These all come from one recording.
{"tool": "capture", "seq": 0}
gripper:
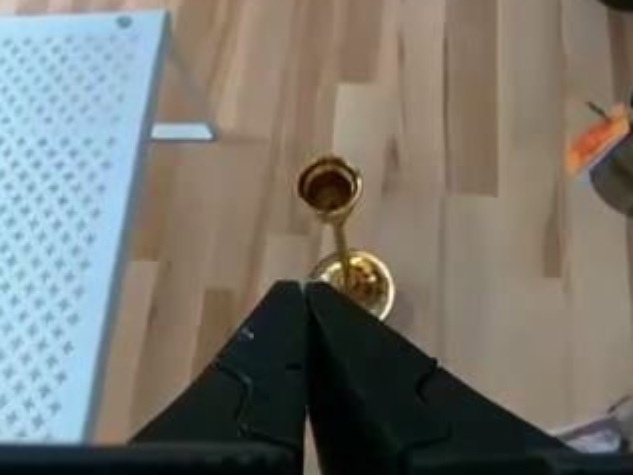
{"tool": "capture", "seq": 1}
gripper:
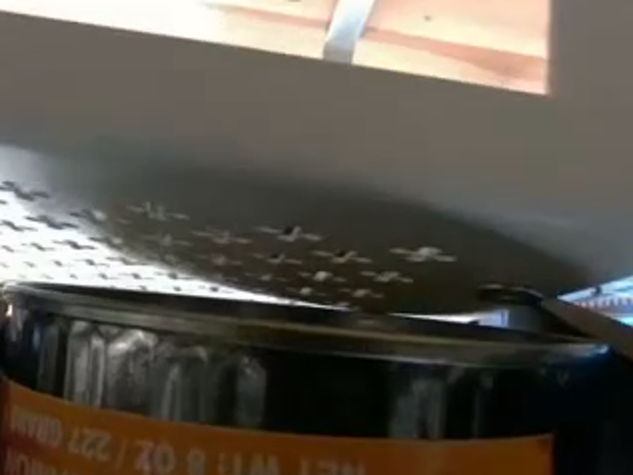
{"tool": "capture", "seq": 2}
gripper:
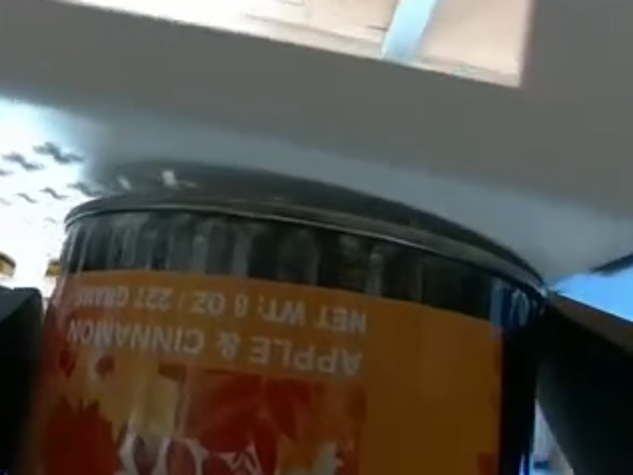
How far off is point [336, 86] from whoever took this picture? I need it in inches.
2.9
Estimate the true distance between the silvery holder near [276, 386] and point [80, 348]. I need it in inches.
1.0
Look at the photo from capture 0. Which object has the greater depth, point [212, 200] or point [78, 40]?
point [212, 200]
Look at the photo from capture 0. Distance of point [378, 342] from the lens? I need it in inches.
3.3
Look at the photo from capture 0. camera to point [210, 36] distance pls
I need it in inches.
24.0
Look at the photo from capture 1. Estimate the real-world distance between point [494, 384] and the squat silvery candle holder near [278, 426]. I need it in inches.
0.9
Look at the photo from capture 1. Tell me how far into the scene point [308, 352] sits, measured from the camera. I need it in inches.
2.4
